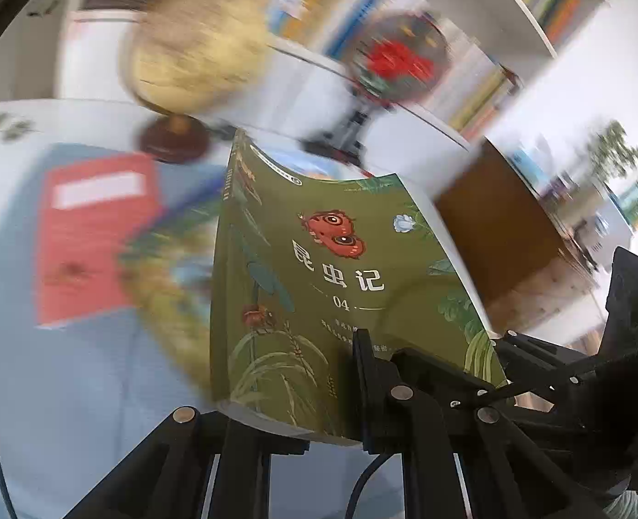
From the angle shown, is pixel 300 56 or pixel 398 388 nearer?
pixel 398 388

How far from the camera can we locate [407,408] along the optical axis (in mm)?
67

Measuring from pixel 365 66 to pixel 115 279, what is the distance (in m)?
0.48

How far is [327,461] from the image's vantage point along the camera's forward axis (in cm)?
21.8

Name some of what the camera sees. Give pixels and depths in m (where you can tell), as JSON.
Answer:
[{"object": "red book", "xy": [91, 244]}, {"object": "brown cabinet", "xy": [490, 235], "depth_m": 0.599}, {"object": "globe", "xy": [191, 51], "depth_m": 0.211}]

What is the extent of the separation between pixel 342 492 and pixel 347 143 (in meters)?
0.58

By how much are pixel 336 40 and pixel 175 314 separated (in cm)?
49.6

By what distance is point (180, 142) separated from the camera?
1.168 feet

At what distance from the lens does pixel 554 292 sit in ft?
2.19

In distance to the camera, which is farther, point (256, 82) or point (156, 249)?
point (256, 82)

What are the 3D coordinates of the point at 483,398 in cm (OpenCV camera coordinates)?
(7.0, 5.9, 9.5)

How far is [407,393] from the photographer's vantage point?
7.3cm

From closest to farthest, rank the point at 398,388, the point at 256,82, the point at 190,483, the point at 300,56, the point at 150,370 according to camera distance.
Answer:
1. the point at 190,483
2. the point at 398,388
3. the point at 150,370
4. the point at 256,82
5. the point at 300,56

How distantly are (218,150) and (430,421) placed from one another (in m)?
0.46

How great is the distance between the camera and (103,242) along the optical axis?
0.23m

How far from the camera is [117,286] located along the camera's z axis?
21.4 cm

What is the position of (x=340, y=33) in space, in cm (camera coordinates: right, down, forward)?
(3.1, -40.3, 38.2)

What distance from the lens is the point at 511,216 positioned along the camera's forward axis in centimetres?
54.2
